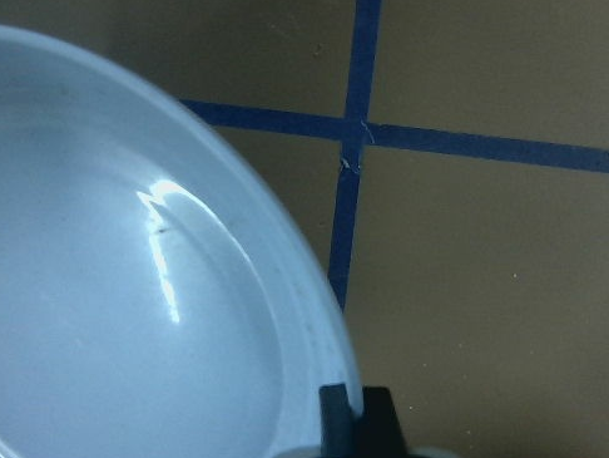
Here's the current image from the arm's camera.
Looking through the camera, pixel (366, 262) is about 10.6 inches away.
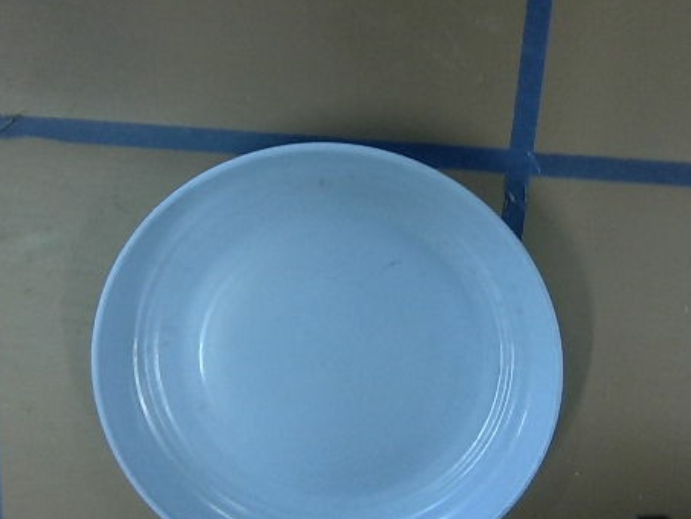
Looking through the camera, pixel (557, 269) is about 11.9 inches away.
